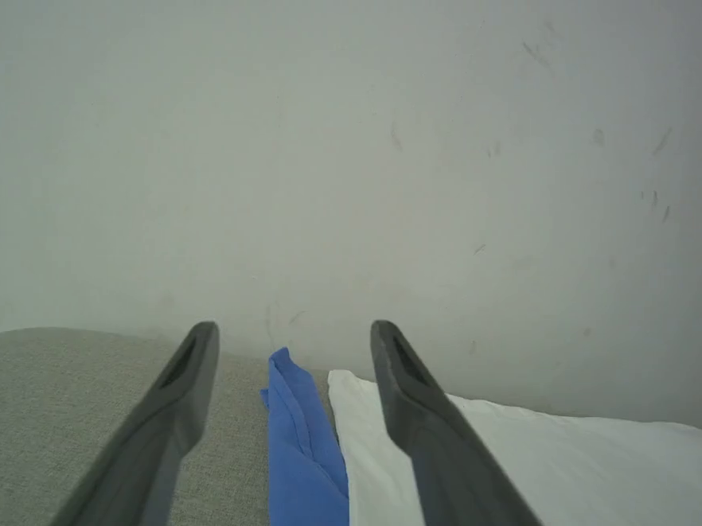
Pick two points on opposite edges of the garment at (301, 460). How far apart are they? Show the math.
Physical span ≈ 4.8 cm
Endpoints: (268, 462), (341, 458)
Span in pixels = √((341 - 268)² + (462 - 458)²) = 73 px
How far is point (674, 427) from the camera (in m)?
0.35
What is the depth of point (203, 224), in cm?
48.4
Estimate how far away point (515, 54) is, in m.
0.37
